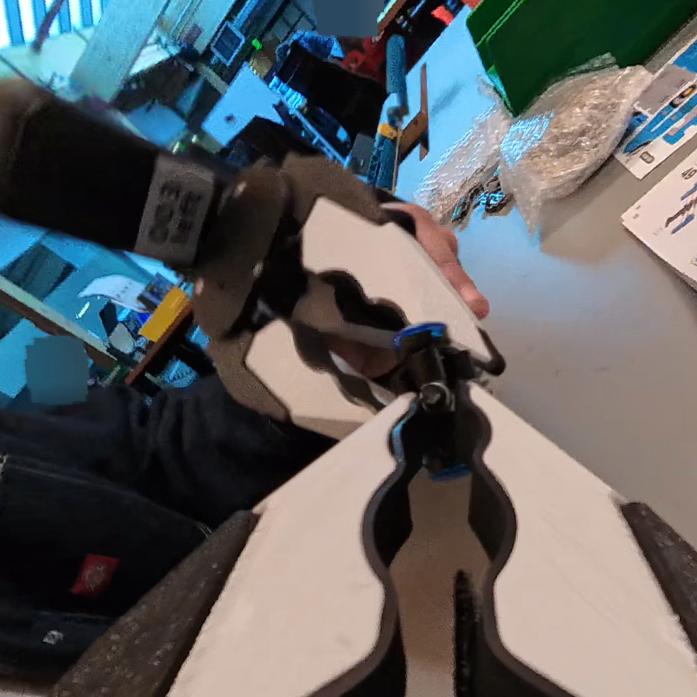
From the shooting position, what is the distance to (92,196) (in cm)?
23.5

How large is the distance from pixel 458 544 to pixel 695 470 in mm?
125

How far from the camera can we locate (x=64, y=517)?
0.440 m

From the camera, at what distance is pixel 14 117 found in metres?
0.210

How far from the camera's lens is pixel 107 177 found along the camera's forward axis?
236 mm

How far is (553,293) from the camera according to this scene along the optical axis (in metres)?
0.366

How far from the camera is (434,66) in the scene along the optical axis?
1478mm

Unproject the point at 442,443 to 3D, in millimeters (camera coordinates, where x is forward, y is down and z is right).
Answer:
(139, 24, 24)

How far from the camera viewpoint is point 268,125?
367.7 centimetres

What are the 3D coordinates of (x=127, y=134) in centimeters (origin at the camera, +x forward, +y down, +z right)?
(23.6, -7.0, -7.3)

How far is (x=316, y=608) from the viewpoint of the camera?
7.4 cm

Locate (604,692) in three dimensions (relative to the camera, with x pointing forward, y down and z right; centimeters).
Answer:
(5.6, 3.9, 2.9)

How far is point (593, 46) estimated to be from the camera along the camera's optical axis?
0.484m
